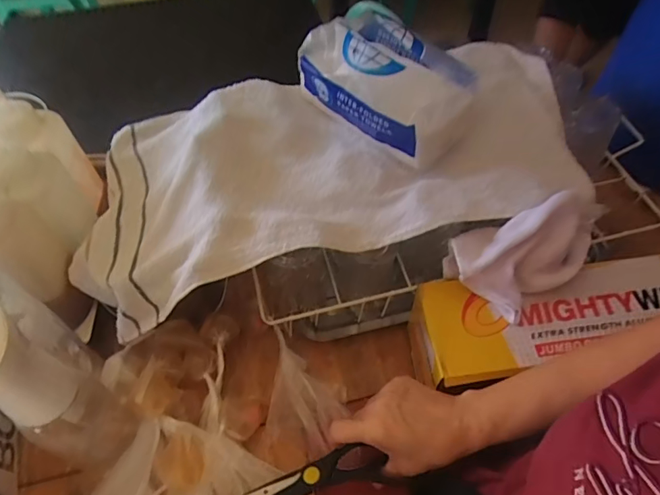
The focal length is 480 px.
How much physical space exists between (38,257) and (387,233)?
1.251ft

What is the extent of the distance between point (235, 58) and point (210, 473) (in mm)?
1340

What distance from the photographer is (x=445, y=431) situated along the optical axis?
418mm

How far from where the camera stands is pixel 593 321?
48.6 centimetres

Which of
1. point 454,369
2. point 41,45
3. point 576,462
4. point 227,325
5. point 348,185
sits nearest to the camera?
point 576,462

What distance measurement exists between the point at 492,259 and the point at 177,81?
4.182 ft

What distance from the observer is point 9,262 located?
0.486 m

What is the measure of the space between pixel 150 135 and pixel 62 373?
0.336 m

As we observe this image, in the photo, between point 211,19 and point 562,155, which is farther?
point 211,19

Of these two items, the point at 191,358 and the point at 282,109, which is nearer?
the point at 191,358

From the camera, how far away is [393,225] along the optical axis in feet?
1.663

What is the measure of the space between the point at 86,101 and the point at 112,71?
0.150m

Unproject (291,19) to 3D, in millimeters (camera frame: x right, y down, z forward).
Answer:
(-110, -648, 1353)

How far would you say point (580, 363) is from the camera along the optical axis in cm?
40.6

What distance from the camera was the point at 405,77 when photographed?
1.614 feet

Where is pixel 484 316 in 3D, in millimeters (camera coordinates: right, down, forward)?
(162, 72, 496)

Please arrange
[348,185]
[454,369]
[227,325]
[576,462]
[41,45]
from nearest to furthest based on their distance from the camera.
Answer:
[576,462]
[454,369]
[348,185]
[227,325]
[41,45]

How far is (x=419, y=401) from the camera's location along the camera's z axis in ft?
1.446

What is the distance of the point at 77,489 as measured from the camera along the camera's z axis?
1.643 ft

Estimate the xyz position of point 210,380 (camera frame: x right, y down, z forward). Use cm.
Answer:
(-13.7, 15.2, 54.3)

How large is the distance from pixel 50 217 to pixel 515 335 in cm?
52.6

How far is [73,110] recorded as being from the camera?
149.1 cm

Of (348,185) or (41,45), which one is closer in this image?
(348,185)
